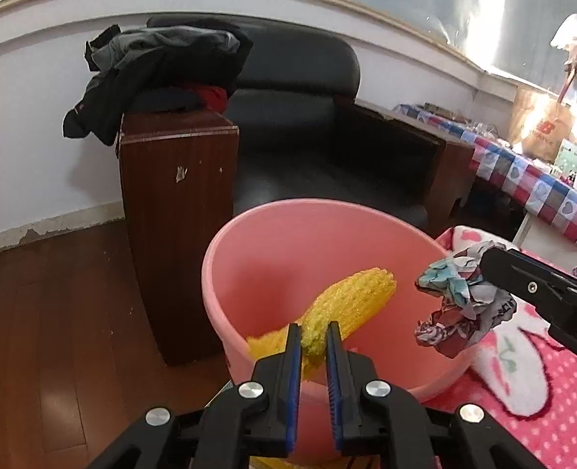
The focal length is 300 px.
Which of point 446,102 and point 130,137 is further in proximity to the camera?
point 446,102

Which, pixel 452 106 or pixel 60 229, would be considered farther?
pixel 452 106

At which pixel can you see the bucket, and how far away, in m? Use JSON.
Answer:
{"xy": [268, 266], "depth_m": 0.303}

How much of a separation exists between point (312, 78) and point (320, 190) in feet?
1.62

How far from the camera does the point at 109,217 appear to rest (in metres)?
1.12

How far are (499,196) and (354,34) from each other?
1369mm

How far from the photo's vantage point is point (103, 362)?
62.5cm

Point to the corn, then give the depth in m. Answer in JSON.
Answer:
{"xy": [347, 303], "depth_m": 0.135}

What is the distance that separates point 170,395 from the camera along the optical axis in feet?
1.94

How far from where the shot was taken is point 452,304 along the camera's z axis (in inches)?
5.42

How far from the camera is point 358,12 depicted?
104.5 centimetres

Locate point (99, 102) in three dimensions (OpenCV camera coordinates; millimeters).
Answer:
(-408, -286, 511)

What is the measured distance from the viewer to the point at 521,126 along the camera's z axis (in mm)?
1228

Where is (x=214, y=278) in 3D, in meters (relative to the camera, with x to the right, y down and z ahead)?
(-0.052, 0.030, 0.208)

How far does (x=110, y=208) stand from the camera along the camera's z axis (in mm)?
1104

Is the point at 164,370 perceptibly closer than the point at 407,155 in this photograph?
Yes

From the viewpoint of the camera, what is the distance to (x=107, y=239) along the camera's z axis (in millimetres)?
1030

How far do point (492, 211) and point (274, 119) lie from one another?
162.0 cm

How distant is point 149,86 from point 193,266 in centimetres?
36.5
